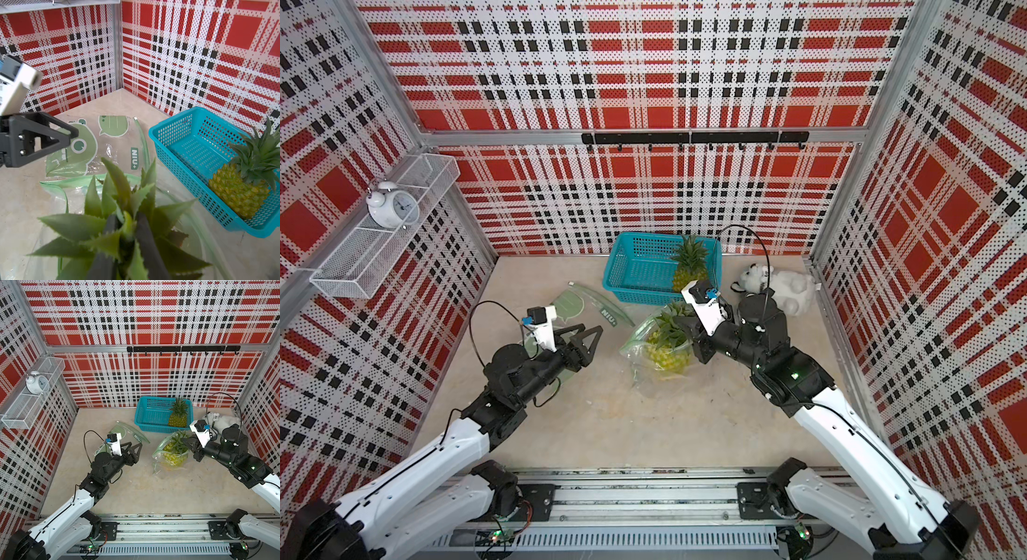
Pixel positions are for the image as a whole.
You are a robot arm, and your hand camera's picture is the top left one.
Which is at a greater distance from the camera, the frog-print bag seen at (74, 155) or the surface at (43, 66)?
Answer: surface at (43, 66)
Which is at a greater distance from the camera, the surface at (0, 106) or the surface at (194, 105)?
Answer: surface at (194, 105)
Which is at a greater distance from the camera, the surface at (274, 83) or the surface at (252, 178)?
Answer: surface at (274, 83)
